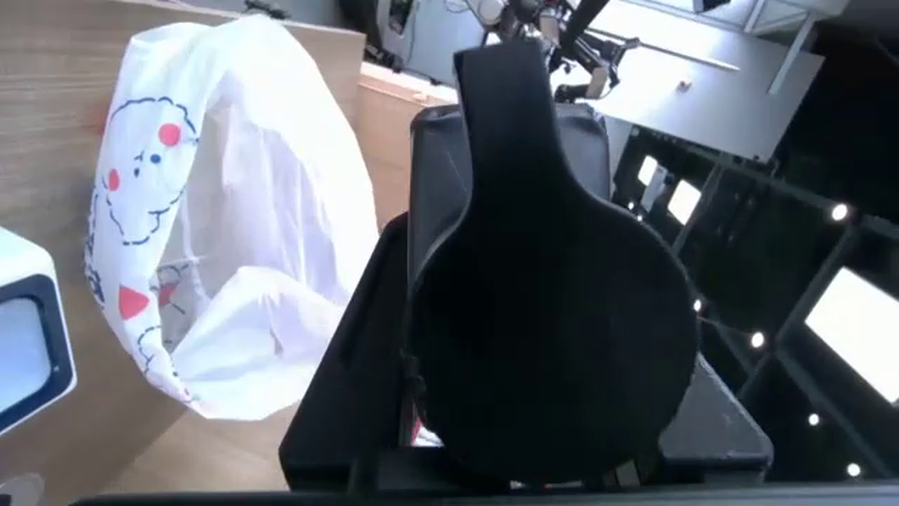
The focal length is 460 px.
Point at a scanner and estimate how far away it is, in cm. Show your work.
Pixel: (28, 346)
Edge pixels: (38, 246), (38, 411)
Apparent size = 411 − 246 = 165 px
Actual size ≈ 10.8 cm
Depth = focal length × actual size ÷ apparent size = 460 × 10.8 ÷ 165 = 30.1 cm
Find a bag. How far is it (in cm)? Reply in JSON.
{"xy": [238, 281], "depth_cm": 48.2}
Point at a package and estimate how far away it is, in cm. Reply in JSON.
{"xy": [288, 331], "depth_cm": 48.8}
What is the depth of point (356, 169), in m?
0.409
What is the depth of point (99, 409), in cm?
44.0
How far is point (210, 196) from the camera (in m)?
0.475
